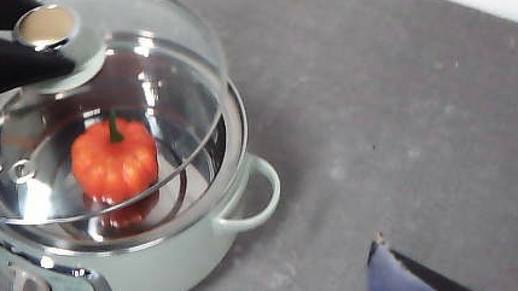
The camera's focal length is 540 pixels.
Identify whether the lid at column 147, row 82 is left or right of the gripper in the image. left
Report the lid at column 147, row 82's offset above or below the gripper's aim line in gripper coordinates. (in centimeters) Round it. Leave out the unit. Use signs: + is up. -6
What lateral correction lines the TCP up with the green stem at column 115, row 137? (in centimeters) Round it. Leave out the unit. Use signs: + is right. -6
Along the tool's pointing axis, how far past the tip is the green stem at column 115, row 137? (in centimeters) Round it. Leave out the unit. 33
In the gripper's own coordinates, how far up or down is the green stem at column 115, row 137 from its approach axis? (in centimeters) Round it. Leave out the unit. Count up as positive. -9
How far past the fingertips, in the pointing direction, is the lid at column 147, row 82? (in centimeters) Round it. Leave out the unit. 40
